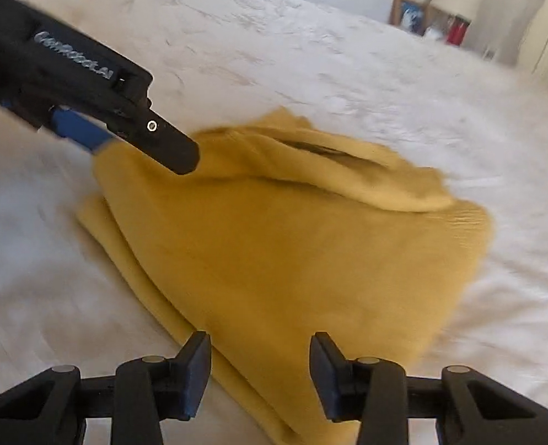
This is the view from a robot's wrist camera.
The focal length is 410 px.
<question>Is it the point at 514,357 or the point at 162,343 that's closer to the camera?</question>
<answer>the point at 162,343</answer>
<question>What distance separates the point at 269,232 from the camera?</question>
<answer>approximately 20.2 cm</answer>
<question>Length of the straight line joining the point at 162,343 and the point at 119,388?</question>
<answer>approximately 8.4 cm</answer>
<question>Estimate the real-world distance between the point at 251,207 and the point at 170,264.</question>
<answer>approximately 5.8 cm</answer>
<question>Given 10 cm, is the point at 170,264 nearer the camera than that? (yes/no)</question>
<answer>no</answer>
